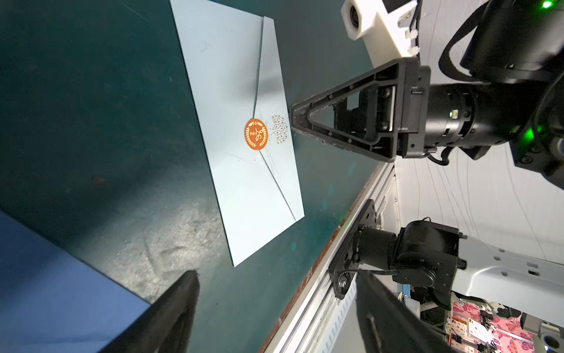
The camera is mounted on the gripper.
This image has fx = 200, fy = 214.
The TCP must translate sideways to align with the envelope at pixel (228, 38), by 46 millimeters to the left.
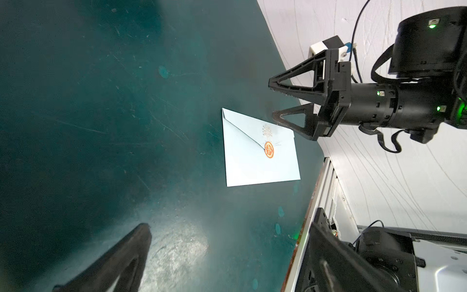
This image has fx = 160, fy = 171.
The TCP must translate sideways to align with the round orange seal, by 71 millimeters to the right.
